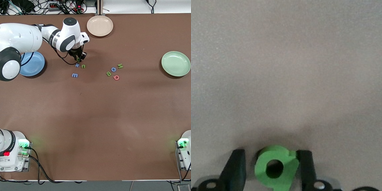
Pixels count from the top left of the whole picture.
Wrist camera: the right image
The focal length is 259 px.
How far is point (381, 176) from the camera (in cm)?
15.7
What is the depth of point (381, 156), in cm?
15.5
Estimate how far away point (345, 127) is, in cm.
15.3
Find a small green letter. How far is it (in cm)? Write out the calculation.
Position in the image: (276, 171)
Edges: (255, 166), (292, 180)
Apparent size = √((292 − 255)² + (180 − 166)²) = 40 px
Physical size ≈ 2.3 cm
Depth = focal length × physical size / apparent size = 259 × 2.3 / 40 = 14.9 cm
